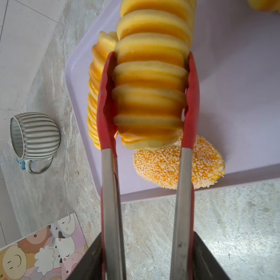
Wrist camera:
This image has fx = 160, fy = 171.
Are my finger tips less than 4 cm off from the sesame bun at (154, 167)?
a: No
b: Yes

a

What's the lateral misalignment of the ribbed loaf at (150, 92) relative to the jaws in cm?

right: 0.3 cm

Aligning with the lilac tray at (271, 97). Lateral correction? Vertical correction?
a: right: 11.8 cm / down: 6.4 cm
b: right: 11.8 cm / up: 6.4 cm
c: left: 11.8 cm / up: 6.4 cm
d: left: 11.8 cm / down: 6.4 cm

b

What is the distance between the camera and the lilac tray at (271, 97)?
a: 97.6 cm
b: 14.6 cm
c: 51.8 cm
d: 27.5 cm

b

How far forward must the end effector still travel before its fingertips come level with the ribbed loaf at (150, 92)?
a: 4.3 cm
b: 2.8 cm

a

